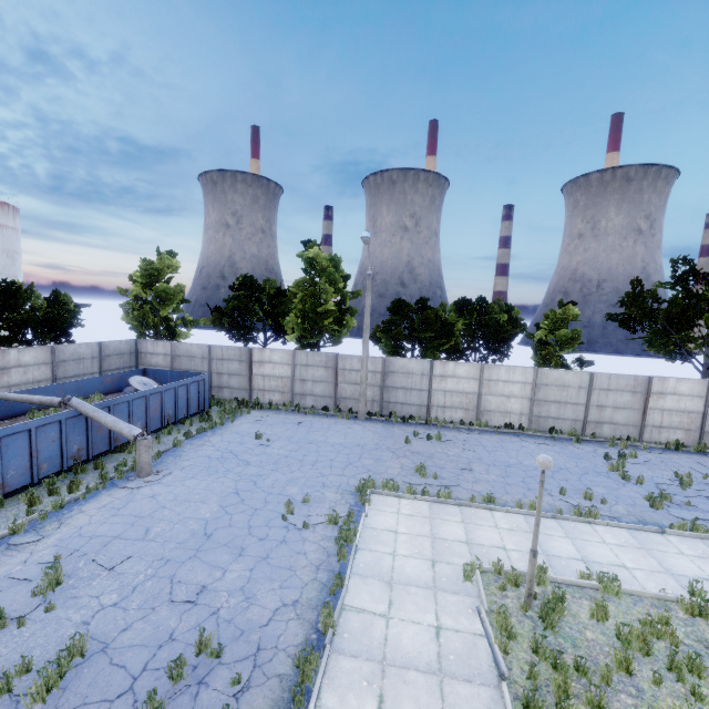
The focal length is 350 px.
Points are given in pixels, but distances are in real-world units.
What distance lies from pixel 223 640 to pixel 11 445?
30.8 feet

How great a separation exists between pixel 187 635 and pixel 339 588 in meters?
3.12

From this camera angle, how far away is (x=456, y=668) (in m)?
6.36

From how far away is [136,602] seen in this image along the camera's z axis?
7.42 metres

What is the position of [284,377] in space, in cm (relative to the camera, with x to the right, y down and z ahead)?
(-457, 148, 2303)

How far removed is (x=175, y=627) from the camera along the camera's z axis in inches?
271

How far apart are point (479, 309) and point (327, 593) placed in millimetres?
20668

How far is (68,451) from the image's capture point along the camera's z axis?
12.6m

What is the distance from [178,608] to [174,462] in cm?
771

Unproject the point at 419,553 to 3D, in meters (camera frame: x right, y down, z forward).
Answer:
(1.72, 5.29, 9.42)

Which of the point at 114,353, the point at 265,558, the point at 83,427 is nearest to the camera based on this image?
the point at 265,558

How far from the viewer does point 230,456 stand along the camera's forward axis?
14898 millimetres

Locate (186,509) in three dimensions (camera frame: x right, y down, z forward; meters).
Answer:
(-5.17, 4.76, 10.91)

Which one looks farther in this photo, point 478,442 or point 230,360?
point 230,360

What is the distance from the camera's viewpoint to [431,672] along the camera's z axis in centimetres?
626

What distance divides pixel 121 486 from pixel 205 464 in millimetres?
2885

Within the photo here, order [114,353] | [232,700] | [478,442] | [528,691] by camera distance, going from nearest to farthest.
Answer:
[232,700]
[528,691]
[478,442]
[114,353]

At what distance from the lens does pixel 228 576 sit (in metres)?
8.26

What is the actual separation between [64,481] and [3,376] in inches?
343

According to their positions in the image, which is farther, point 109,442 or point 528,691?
point 109,442

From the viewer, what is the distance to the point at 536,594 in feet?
26.3

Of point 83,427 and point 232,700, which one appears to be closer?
point 232,700

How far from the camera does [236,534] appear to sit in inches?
386
